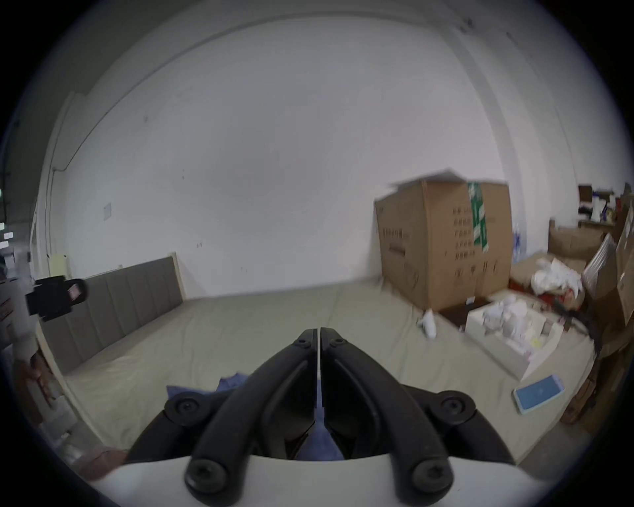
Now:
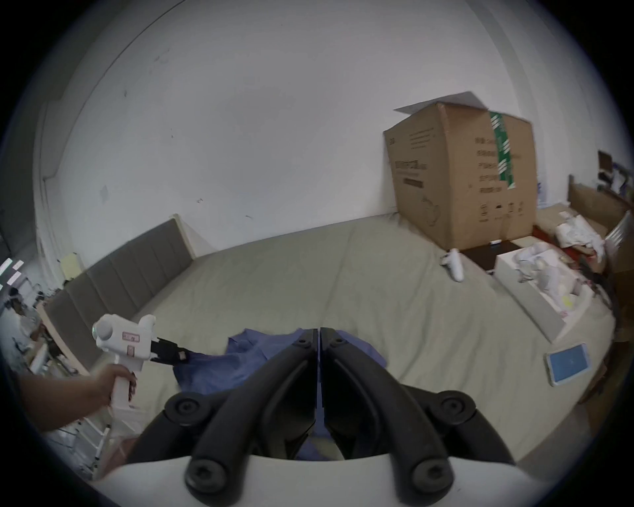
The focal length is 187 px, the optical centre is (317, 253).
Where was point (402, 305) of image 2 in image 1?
[380, 359]
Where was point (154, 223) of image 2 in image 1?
[151, 255]
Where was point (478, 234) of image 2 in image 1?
[454, 294]
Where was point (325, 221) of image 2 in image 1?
[315, 281]
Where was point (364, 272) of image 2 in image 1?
[348, 330]
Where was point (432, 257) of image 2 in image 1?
[409, 319]
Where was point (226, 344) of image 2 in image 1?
[217, 383]
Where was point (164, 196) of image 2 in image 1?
[165, 232]
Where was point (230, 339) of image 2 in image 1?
[222, 379]
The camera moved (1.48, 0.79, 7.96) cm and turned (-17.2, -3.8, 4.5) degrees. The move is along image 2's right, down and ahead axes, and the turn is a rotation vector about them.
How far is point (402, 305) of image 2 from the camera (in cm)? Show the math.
In image 1: (380, 359)
Lens distortion: too large to triangulate
Depth by eye ≈ 40.3 cm
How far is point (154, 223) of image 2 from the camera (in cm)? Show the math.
In image 1: (151, 255)
Lens distortion: too large to triangulate
Depth by eye ≈ 119.1 cm
